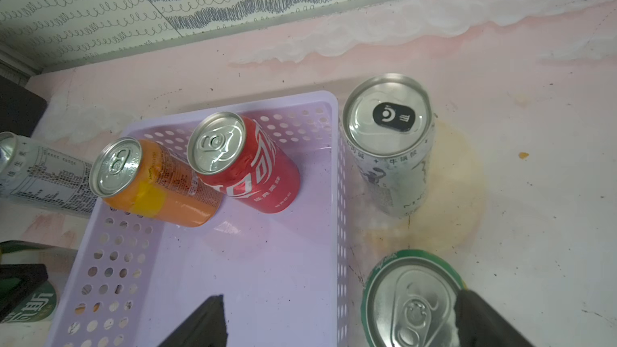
Teleop here — fingers closer to the silver-white can at x=23, y=166 or the orange can at x=141, y=179?
The orange can.
Lateral offset, tool tip to the bright green can at x=36, y=252 in cm?
29.3cm left.
How far do I shift left or right to line up with the red can at x=238, y=159 in cm?
8.1cm left.
how far ahead of the gripper tips is the bright green can at x=36, y=252 along its axis
(Unit: cm)
12.9cm.
Ignoring left-right and up-down, how far ahead of the fingers along the gripper's axis is the red can at x=238, y=159 in cm?
12.8cm.
